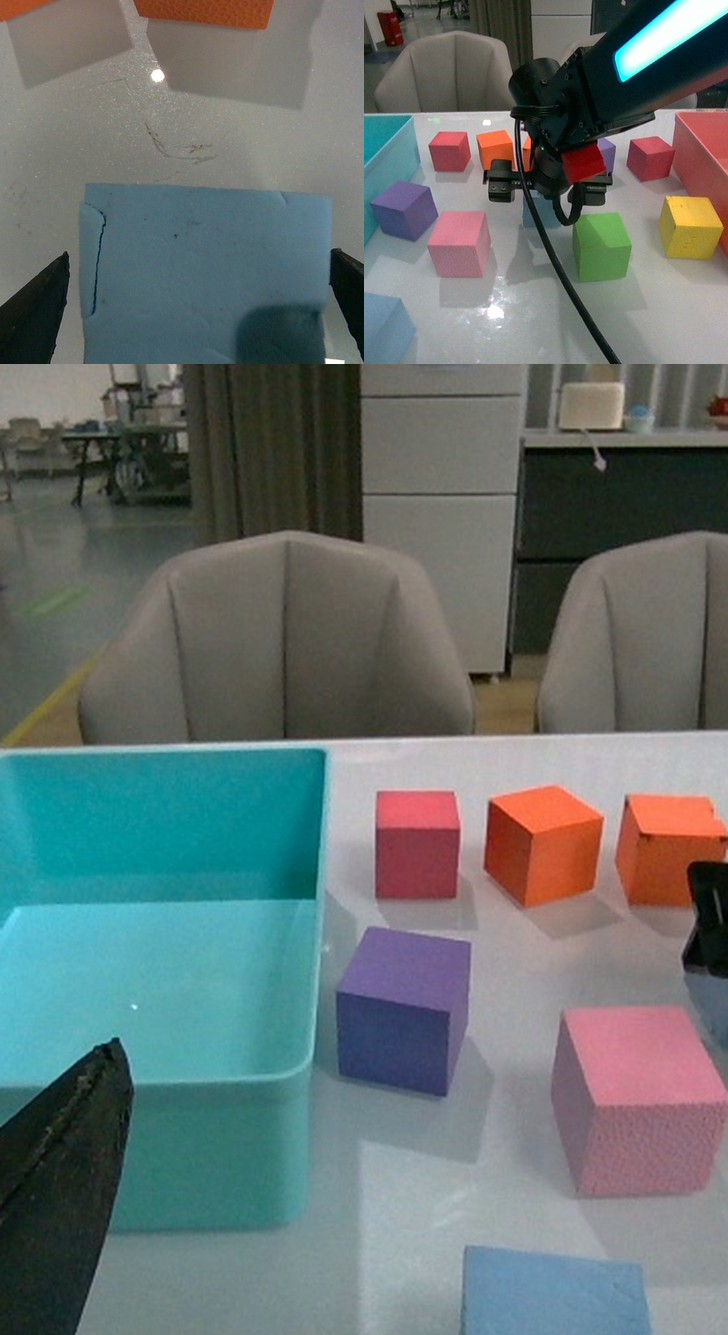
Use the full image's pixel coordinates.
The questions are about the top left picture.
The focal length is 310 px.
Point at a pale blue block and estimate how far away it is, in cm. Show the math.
Location: (205, 265)
Endpoints: (79, 278), (329, 278)
Size in pixels = 329 − 79 = 250 px
Real size ≈ 6.0 cm
Distance = focal length × real size / size in pixels = 310 × 6.0 / 250 = 7.4 cm
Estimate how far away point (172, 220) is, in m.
0.076
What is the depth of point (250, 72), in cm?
14.1
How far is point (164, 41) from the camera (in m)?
0.150
